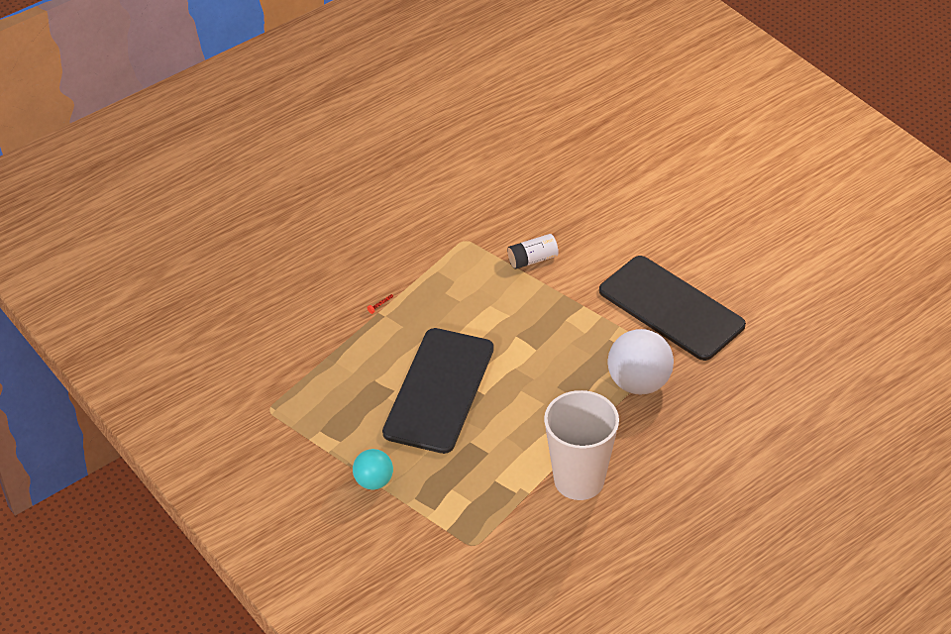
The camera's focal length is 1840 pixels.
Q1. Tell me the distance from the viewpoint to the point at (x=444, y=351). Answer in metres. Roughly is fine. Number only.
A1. 1.9

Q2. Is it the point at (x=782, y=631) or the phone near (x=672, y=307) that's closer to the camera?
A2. point at (x=782, y=631)

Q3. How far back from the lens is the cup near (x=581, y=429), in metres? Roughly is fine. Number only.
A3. 1.8

